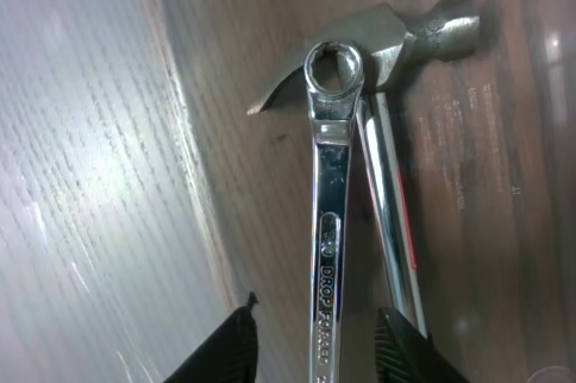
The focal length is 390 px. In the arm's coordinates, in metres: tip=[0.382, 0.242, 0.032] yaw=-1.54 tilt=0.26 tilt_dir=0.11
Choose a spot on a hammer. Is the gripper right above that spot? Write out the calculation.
Hammer: pixel (398, 42)
Spot straight below the gripper: (316, 295)
Offset right in the image ≈ 0.021 m
Offset up in the image ≈ 0.074 m
Image right, in the arm's axes = (cos(yaw), sin(yaw)) = (cos(-1.54), sin(-1.54)) = (0.031, -1.000)
Image up, in the arm's axes = (-sin(yaw), cos(yaw)) = (1.000, 0.031)
Move = offset right × image right + offset up × image up = 0.021 × (0.031, -1.000) + 0.074 × (1.000, 0.031) = (0.075, -0.019) m
Target = tip + move = (0.382, 0.242) + (0.075, -0.019) = (0.457, 0.223) m
Length of the move = √(0.075² + (-0.019)²) = 0.077 m
Lined up (within 0.02 m)? 0.077 ≥ 0.02, so no
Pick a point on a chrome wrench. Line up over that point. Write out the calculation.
Chrome wrench: pixel (332, 104)
Spot straight below the gripper: (316, 295)
Offset right in the image ≈ 0.004 m
Offset up in the image ≈ 0.058 m
Image right, in the arm's axes = (cos(yaw), sin(yaw)) = (cos(-1.54), sin(-1.54)) = (0.031, -1.000)
Image up, in the arm's axes = (-sin(yaw), cos(yaw)) = (1.000, 0.031)
Move = offset right × image right + offset up × image up = 0.004 × (0.031, -1.000) + 0.058 × (1.000, 0.031) = (0.058, -0.002) m
Target = tip + move = (0.382, 0.242) + (0.058, -0.002) = (0.440, 0.240) m
Length of the move = √(0.058² + (-0.002)²) = 0.058 m
Lined up to begin with (within 0.02 m)? 0.058 ≥ 0.02, so no
